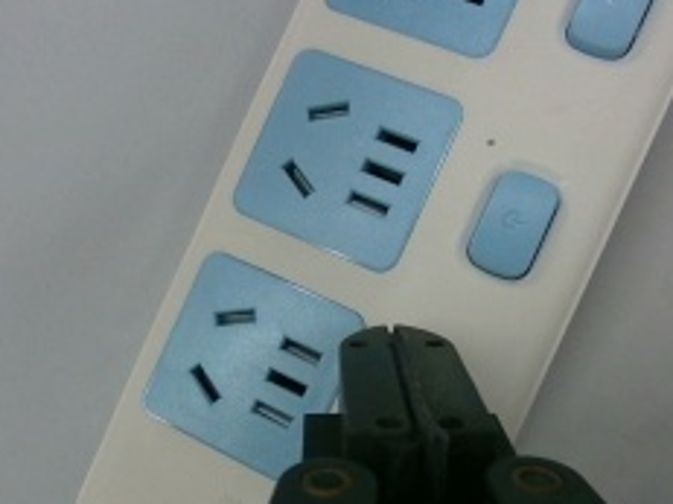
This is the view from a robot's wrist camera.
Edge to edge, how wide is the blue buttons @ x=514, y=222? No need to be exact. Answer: 1 centimetre
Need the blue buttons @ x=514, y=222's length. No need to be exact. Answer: 2 centimetres
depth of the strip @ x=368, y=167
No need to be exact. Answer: 12 centimetres
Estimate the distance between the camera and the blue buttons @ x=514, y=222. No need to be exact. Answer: 11 centimetres
